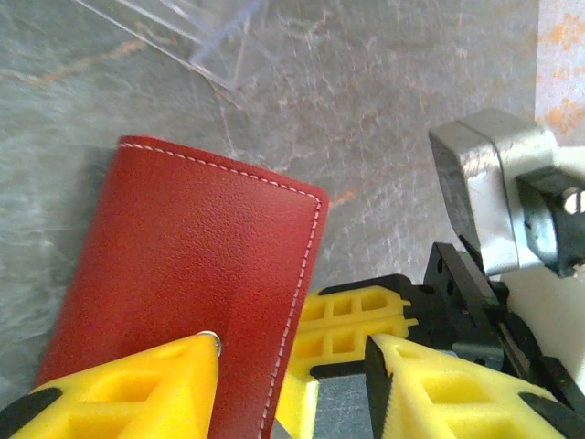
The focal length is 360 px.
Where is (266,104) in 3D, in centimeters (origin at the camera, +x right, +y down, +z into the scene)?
(-1.0, -5.2, 16.0)

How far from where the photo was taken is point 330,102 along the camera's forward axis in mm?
194

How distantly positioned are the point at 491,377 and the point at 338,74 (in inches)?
6.75

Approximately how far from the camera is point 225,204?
0.328 ft

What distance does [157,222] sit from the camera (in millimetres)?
96

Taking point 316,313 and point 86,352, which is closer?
point 86,352

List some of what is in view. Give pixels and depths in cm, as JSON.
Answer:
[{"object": "silver snap", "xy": [218, 344], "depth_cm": 9.6}]

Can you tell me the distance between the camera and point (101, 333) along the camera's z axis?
0.09 meters

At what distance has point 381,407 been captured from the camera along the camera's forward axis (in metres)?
0.08

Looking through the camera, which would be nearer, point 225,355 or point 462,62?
point 225,355

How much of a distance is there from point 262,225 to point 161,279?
3.0cm

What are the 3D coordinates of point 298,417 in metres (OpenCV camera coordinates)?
(0.003, 0.066, 0.119)

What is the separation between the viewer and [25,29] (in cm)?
9.7

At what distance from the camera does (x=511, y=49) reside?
0.47m

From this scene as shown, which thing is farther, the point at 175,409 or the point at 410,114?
the point at 410,114

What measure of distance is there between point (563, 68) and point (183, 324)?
0.78 metres

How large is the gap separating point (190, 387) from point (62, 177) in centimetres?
7.3

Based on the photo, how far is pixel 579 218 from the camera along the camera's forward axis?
81 mm
